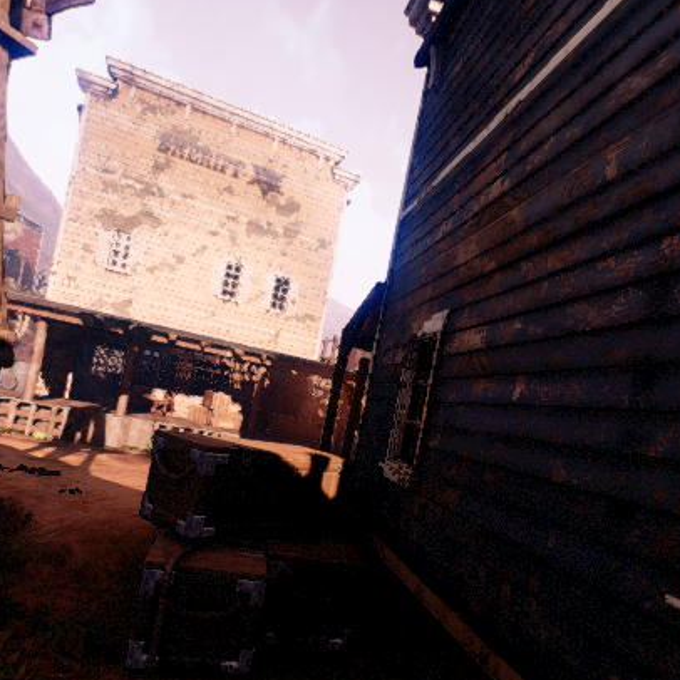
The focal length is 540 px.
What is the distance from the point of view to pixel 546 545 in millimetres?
2815

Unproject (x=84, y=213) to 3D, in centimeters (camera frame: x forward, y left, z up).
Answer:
(1970, 895, 427)

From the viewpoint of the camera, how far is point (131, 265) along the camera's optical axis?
20056 millimetres

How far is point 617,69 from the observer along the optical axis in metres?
3.37

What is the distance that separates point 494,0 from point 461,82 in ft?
2.52

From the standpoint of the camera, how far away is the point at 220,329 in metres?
21.1

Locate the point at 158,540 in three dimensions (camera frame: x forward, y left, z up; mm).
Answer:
(4612, 1623, -1804)

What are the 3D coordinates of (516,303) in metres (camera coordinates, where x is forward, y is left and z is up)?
(3.84, -1.25, 0.23)

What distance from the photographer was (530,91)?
4.48 meters

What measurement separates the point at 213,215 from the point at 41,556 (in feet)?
56.4

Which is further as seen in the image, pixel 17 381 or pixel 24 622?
pixel 17 381

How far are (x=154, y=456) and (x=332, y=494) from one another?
1.99 metres

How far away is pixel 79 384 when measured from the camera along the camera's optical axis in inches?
1015

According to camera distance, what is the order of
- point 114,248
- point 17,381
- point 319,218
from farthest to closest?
point 319,218
point 114,248
point 17,381

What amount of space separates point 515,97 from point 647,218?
95.1 inches

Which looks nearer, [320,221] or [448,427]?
[448,427]

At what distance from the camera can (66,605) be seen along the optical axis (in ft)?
16.0

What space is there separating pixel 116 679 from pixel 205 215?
62.8 ft

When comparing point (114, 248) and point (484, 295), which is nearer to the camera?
point (484, 295)

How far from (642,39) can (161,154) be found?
20.0 m

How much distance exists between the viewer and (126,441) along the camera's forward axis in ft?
52.4

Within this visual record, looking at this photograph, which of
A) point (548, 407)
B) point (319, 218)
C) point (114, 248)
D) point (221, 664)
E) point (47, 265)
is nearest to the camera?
point (548, 407)

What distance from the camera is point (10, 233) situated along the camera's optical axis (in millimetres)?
50195
